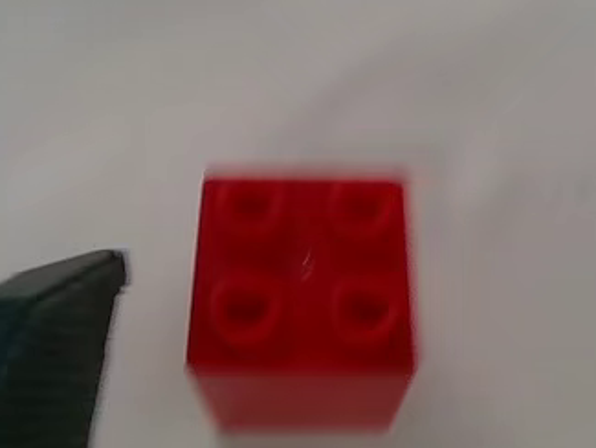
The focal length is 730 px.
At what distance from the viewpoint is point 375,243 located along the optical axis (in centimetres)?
11.2

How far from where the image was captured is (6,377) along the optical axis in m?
0.067

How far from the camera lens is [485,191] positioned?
6.18 inches

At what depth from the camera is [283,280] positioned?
109 millimetres

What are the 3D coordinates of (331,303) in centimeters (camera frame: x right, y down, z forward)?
(0.5, 1.2, 10.7)

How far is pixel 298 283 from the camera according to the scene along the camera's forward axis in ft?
0.358

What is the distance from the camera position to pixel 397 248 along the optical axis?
0.365 ft

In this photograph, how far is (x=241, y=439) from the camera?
0.128 m

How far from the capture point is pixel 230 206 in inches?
4.49

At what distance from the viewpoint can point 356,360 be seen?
4.04 inches
